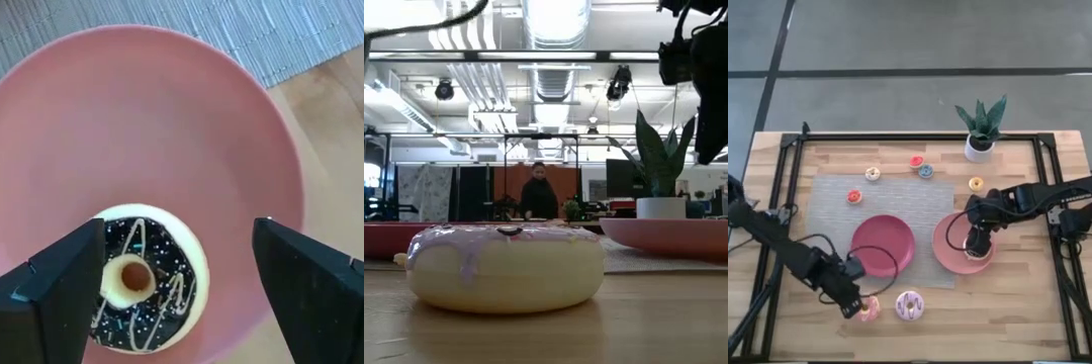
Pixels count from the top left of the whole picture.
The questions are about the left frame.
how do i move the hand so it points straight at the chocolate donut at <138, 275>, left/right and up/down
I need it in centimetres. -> left 2.0 cm / down 5.7 cm
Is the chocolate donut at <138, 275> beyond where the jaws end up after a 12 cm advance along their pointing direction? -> no
